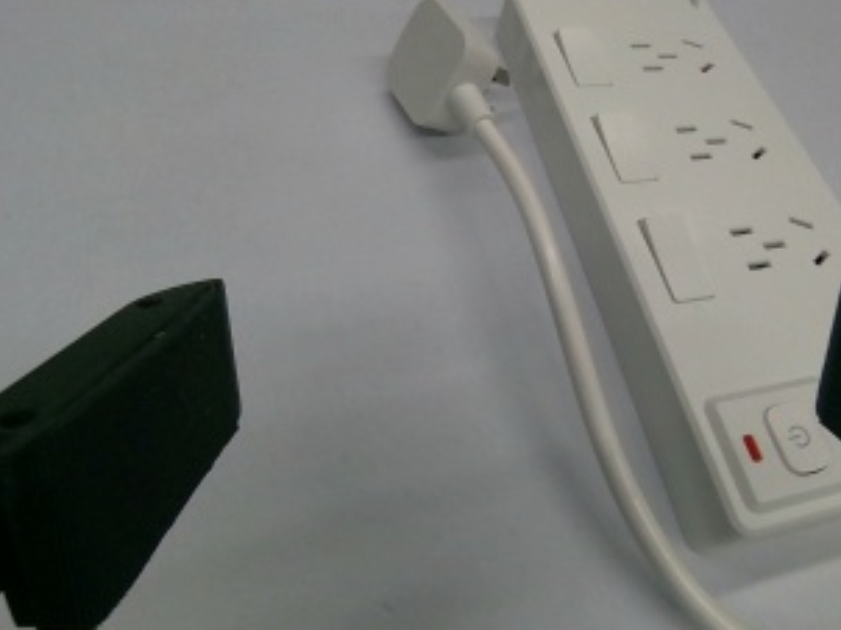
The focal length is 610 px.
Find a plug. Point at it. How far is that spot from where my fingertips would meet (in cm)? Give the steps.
Where the fingertips would meet: at (539, 336), depth: about 11.4 cm
Plug: at (444, 62), depth: about 20.2 cm
Ahead = object depth - fingertip depth = 20.2 - 11.4 = 8.8 cm
Right of the fingertips: about -2.4 cm
Down from the fingertips: about -8.5 cm
Straight-line distance = sqrt(ahead^2 + right^2 + down^2) = sqrt(8.8^2 + (-2.4)^2 + (-8.5)^2) = 12.5 cm
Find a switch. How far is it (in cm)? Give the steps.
Position in the image: (797, 433)
Edge pixels: (786, 402), (809, 473)
Span in pixels = sqrt((809 - 786)^2 + (473 - 402)^2) = 75 px
Physical span: about 1.8 cm
Depth = focal length * physical span / span in pixels = 610 * 1.8 / 75 = 14.6 cm
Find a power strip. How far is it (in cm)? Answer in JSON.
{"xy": [719, 243], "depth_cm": 18.4}
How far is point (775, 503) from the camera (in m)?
0.14
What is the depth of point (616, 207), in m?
0.18
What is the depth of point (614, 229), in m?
0.18
